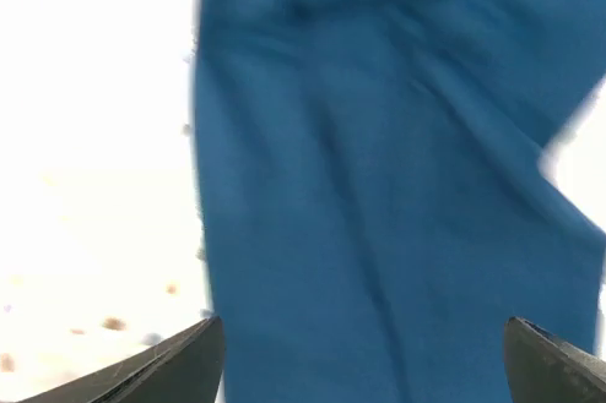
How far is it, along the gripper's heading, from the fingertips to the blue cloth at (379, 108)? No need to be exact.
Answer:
14 centimeters.
